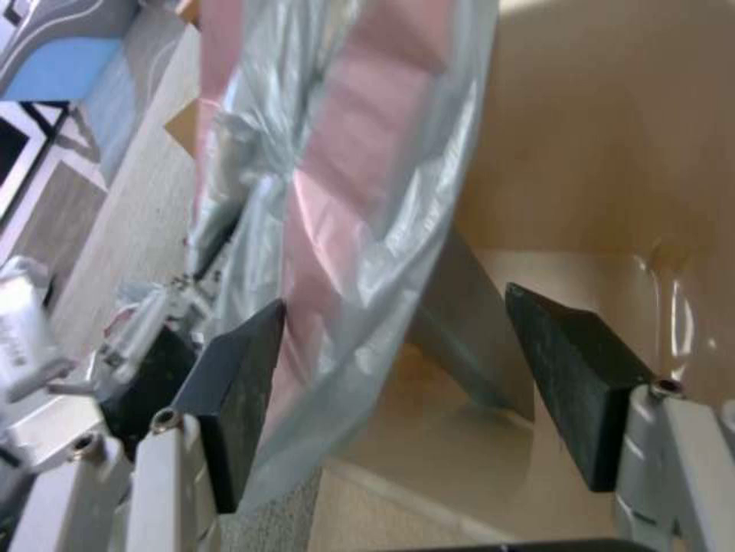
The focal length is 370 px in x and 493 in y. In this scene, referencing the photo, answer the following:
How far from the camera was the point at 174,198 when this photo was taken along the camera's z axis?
151.1 cm

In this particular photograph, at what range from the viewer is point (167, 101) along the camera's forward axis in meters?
1.97

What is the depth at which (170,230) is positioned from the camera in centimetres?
143.8

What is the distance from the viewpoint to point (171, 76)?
205.6cm

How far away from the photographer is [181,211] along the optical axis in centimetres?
141.4

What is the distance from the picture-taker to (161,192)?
1590mm

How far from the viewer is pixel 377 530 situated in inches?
21.54
